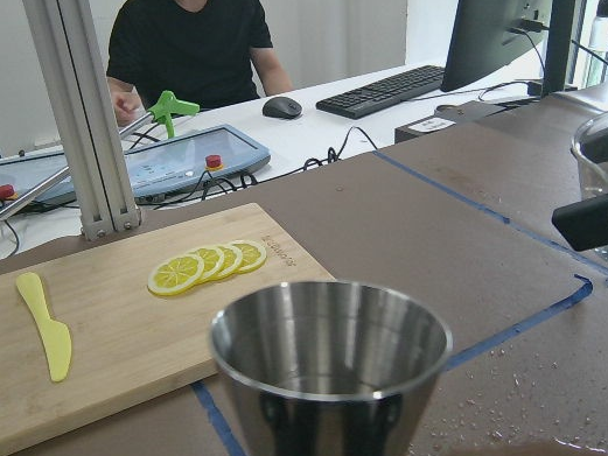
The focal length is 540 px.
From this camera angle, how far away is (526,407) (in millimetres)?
407

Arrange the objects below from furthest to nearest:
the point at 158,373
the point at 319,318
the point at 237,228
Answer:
the point at 237,228
the point at 158,373
the point at 319,318

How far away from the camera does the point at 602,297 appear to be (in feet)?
1.676

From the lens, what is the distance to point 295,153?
1128 mm

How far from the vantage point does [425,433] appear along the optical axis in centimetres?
39.2

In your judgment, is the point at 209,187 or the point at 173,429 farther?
the point at 209,187

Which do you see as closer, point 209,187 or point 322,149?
point 209,187

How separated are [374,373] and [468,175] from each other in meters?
0.643

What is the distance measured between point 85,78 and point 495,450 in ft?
1.677

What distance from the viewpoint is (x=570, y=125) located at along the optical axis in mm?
887

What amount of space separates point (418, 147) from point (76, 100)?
50.3 centimetres

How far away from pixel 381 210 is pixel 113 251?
0.321 m

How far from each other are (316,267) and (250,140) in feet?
2.044

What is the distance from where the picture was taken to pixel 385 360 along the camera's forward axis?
14.7 centimetres

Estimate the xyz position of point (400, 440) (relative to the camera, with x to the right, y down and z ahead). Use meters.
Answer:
(0.020, 0.044, 0.113)

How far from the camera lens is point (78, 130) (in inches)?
22.88

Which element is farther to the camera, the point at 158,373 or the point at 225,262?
the point at 225,262

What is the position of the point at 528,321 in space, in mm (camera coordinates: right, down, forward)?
(196, 82, 488)

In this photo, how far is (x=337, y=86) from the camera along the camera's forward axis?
1.522 meters

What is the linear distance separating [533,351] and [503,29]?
77.3cm

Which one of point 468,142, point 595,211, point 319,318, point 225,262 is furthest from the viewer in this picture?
point 468,142

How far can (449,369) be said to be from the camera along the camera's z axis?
1.456 ft

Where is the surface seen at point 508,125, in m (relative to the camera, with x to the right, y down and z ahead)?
(0.335, -0.169, 0.904)
